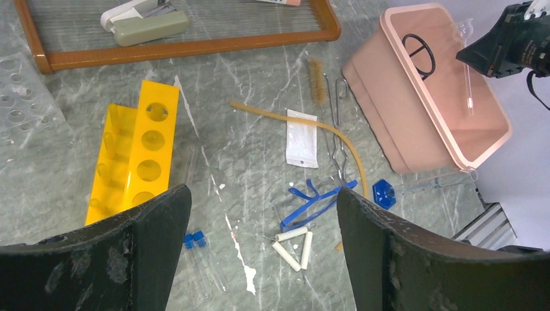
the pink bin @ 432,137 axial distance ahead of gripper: 8.9 inches.
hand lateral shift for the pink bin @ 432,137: 10.1 inches to the right.
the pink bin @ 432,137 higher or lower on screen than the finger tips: Higher.
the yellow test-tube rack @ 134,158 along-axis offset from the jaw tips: 3.4 inches.
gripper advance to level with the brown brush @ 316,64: 15.0 inches.
